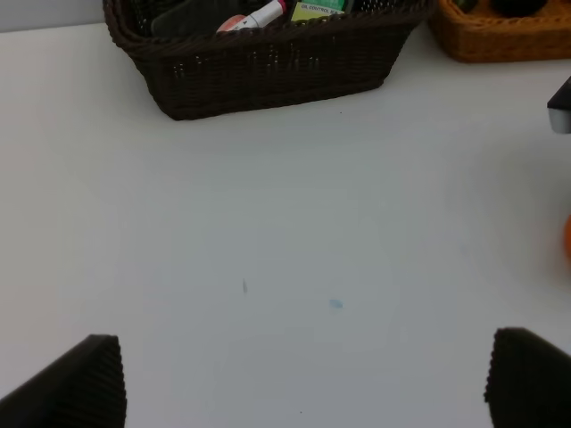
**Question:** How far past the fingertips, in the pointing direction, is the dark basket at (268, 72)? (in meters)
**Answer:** 0.418

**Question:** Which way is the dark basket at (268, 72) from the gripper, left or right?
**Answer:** left

